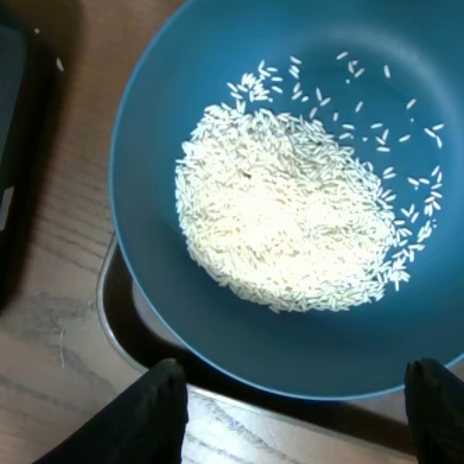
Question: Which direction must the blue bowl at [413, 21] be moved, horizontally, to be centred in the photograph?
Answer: left

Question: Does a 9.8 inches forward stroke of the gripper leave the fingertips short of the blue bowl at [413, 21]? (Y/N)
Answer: N

